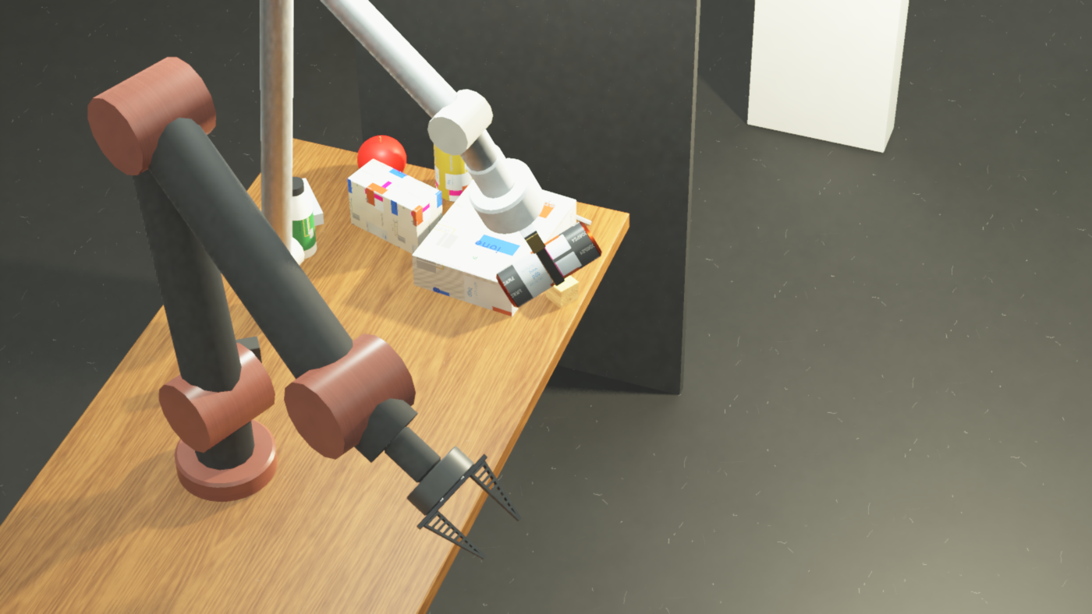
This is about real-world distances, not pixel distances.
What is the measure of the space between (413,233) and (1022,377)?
1.313 meters

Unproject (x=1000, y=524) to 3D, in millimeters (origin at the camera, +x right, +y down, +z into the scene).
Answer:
(764, 366, 3750)

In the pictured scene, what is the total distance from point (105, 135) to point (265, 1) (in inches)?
12.24

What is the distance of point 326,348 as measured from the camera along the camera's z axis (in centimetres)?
251.5

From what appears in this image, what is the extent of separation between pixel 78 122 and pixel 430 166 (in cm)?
108.9

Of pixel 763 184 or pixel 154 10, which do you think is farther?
pixel 154 10

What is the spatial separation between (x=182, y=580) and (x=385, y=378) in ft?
1.632

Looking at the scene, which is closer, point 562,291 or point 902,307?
point 562,291

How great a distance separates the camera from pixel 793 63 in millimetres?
4435

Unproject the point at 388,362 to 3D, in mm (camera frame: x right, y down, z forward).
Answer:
(-177, 63, 2519)

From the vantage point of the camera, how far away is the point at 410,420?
8.268ft

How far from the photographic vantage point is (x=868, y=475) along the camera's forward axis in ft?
12.589

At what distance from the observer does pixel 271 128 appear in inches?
115.84

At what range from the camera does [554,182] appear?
12.358 ft

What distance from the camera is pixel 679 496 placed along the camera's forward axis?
3.804 m

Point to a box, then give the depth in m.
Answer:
(393,205), 3.255 m

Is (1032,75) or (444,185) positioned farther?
(1032,75)

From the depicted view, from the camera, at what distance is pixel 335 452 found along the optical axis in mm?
2513
